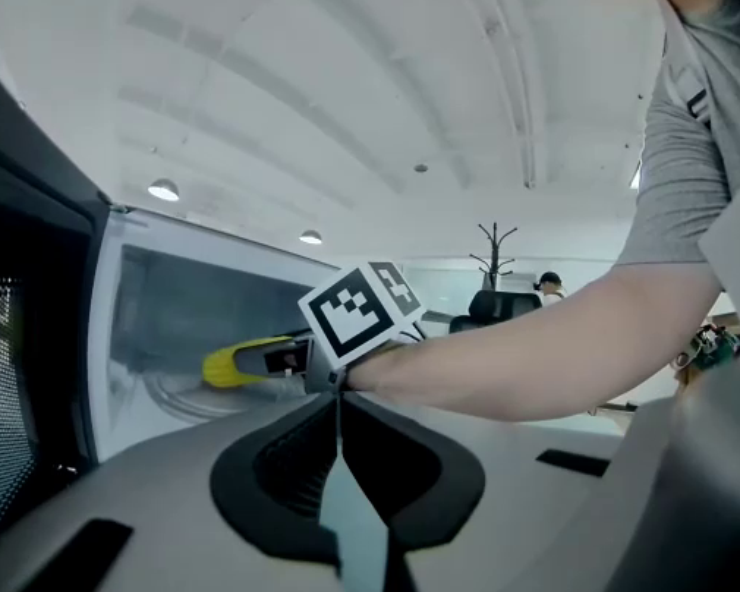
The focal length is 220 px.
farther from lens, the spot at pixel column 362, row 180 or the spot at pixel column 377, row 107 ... The spot at pixel column 362, row 180.
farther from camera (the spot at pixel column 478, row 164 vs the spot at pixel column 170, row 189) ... The spot at pixel column 478, row 164.
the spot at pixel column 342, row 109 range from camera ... 257 cm.
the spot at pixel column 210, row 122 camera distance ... 250 cm.
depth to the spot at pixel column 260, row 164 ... 368 cm.
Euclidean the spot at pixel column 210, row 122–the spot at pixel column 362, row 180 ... 318 cm.
